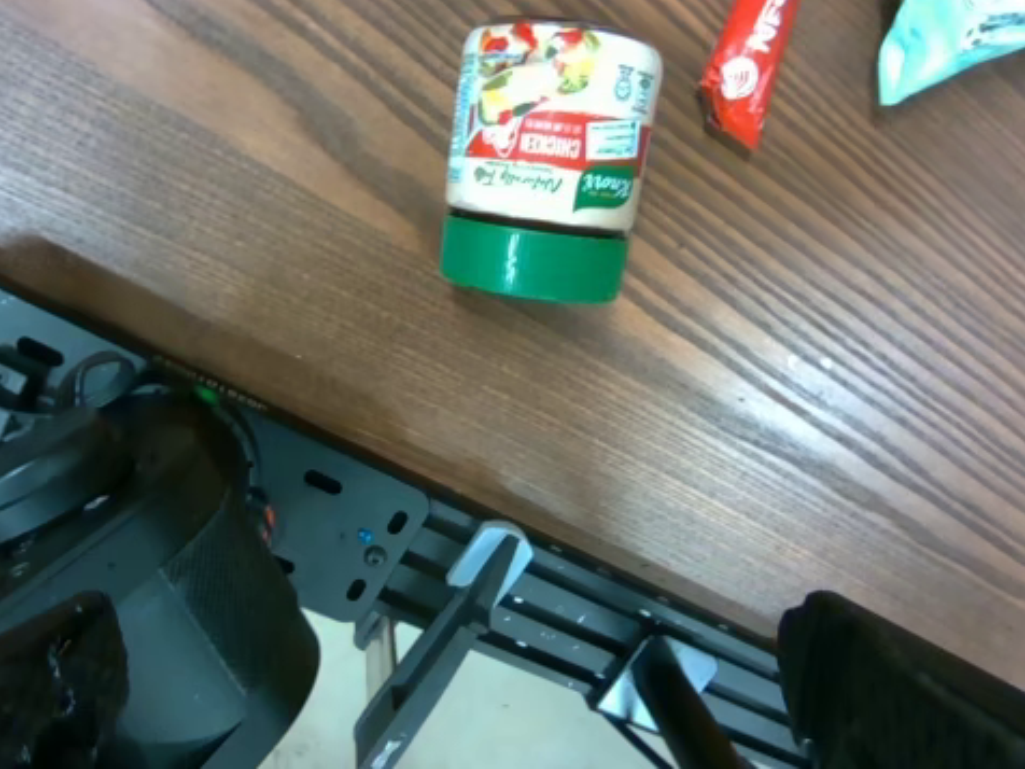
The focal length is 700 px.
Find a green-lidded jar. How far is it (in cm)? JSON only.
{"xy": [558, 76], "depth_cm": 20.9}
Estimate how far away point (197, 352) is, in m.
0.281
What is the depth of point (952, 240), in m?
0.317
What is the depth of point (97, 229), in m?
0.261
